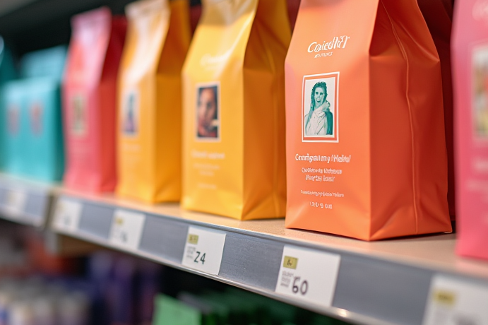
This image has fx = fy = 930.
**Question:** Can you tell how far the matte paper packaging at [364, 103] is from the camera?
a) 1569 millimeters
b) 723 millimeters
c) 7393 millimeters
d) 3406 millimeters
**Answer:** b) 723 millimeters

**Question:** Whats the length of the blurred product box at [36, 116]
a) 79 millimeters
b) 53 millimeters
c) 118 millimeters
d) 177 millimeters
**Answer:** d) 177 millimeters

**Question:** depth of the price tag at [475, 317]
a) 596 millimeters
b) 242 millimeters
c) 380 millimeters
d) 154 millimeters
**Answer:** a) 596 millimeters

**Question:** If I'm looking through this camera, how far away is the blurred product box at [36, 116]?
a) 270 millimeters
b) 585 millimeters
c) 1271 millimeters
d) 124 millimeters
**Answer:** c) 1271 millimeters

